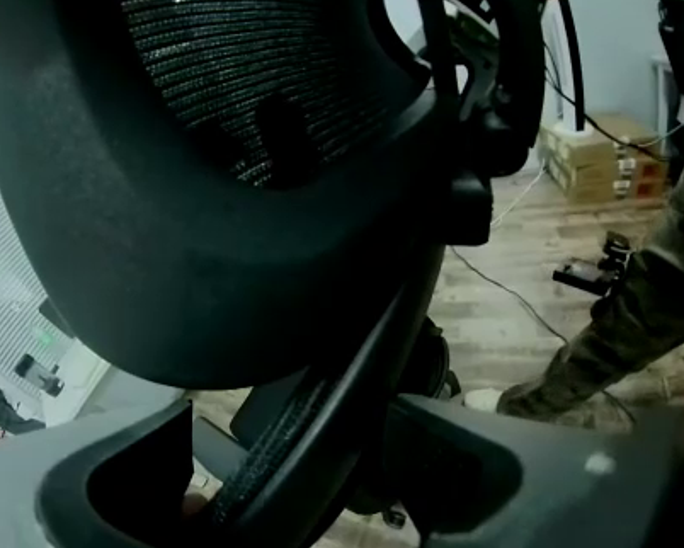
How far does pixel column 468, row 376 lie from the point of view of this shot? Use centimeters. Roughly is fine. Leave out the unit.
99
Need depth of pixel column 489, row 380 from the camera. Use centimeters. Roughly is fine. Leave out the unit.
95
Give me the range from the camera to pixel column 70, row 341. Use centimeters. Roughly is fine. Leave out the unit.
83
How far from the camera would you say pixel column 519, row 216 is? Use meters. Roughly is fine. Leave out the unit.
1.48
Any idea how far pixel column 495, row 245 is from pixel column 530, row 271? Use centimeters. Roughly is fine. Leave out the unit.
26
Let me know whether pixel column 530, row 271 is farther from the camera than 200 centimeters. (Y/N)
N
